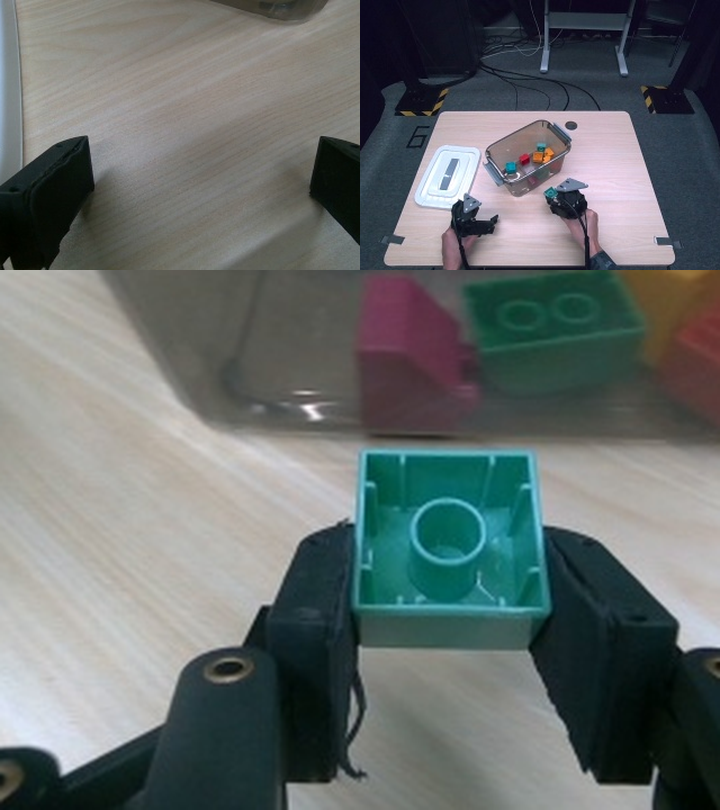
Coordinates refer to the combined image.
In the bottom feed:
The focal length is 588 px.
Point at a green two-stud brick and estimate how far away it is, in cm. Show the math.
Location: (553, 325)
Endpoints: (476, 342), (639, 321)
Span in pixels = sqrt((639 - 476)**2 + (342 - 321)**2) = 164 px
Real span ~ 3.9 cm
Depth = focal length * real span / span in pixels = 588 * 3.9 / 164 = 14.0 cm
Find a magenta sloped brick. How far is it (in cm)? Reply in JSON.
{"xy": [411, 355], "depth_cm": 15.2}
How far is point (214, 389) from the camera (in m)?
0.168
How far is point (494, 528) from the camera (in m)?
0.102
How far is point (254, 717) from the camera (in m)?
0.060
